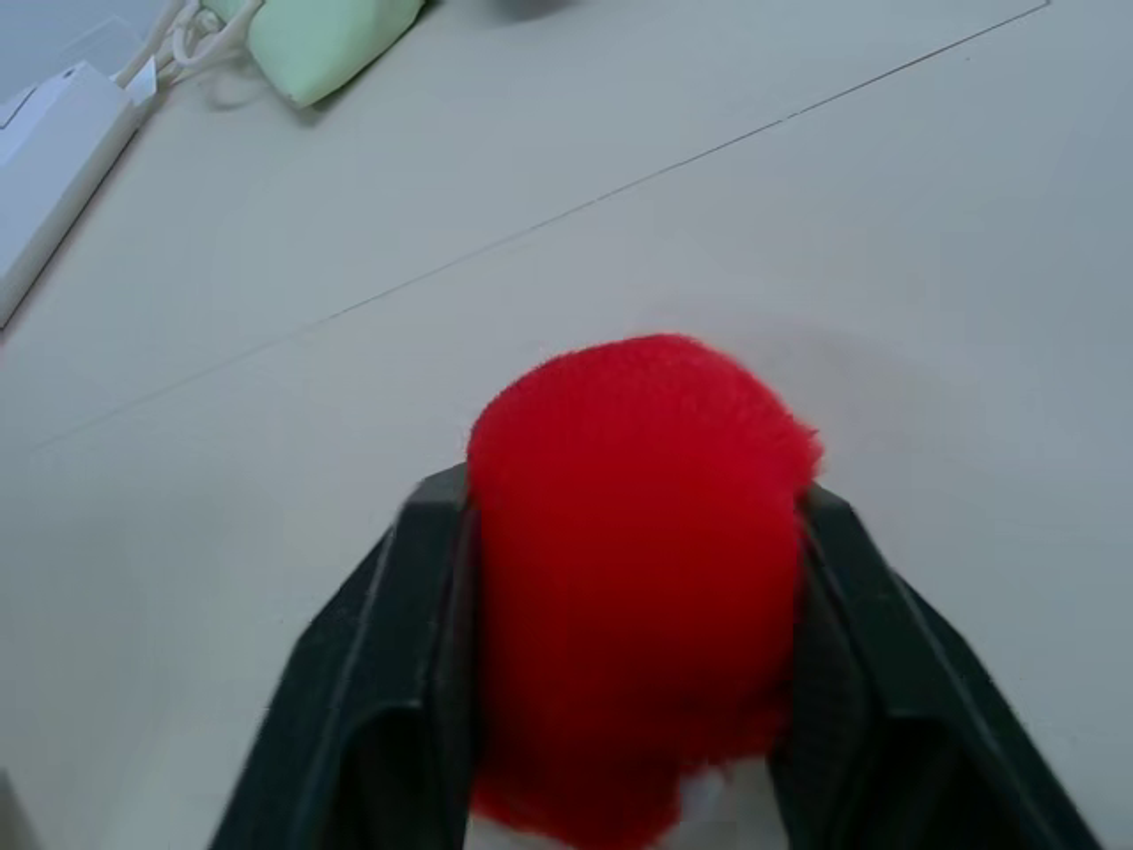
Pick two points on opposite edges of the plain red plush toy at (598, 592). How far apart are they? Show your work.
Actual span ≈ 3.2 cm
Opposite edges: (482, 592), (795, 592)
Apparent span = 795 - 482 = 313 px
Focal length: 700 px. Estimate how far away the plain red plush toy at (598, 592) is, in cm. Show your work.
Depth = focal length * actual span / apparent span = 700 * 3.2 / 313 = 7.2 cm
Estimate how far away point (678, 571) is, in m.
0.07
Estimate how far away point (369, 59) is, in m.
0.30
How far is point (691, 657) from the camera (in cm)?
6.7
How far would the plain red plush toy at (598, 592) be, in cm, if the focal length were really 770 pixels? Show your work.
Depth = focal length * actual span / apparent span = 770 * 3.2 / 313 = 7.9 cm
